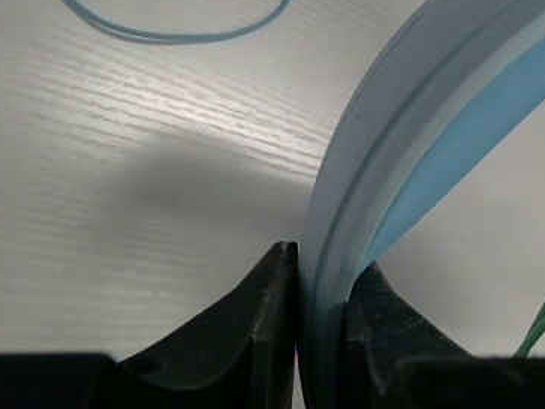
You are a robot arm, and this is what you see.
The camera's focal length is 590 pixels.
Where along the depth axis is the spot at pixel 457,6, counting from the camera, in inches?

around 4 in

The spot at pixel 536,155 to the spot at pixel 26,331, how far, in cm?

around 29 cm

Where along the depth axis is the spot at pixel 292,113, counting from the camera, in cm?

around 26 cm

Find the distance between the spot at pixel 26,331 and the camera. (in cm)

around 21 cm

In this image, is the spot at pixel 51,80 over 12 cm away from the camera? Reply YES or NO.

YES

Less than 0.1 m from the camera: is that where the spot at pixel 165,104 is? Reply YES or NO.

NO

